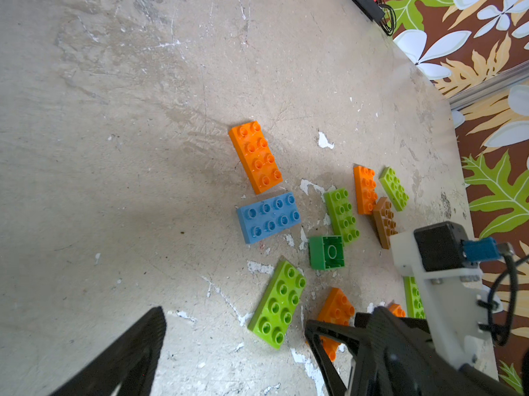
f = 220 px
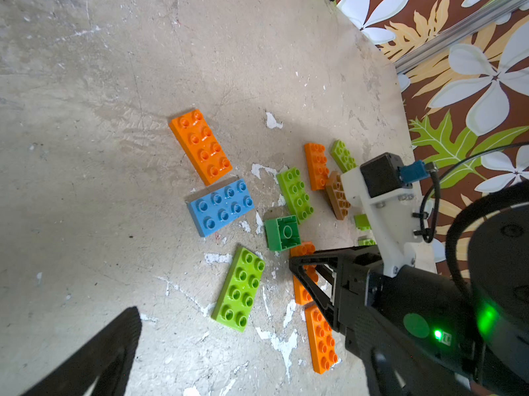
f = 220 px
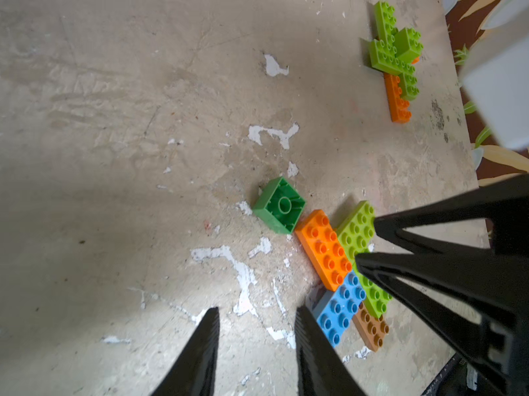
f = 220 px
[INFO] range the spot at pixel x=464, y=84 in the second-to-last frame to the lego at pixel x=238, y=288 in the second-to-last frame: 80.7 centimeters
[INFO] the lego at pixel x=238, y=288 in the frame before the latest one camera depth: 20.3 centimeters
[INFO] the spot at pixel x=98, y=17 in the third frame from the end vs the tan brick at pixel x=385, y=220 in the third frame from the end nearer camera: the spot at pixel x=98, y=17 in the third frame from the end
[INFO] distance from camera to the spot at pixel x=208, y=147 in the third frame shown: 17.2 centimeters
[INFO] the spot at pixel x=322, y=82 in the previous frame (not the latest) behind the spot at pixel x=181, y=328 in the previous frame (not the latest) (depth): 21.6 centimeters
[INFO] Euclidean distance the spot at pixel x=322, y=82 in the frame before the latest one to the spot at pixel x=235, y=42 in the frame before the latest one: 18.1 centimeters
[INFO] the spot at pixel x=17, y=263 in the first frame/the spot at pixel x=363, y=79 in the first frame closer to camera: the spot at pixel x=17, y=263 in the first frame
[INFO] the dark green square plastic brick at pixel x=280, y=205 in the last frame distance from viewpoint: 18.6 centimeters
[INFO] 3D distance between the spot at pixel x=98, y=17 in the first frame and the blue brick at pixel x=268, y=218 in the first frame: 20.0 centimeters
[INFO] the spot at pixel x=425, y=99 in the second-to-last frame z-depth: 70.7 centimeters
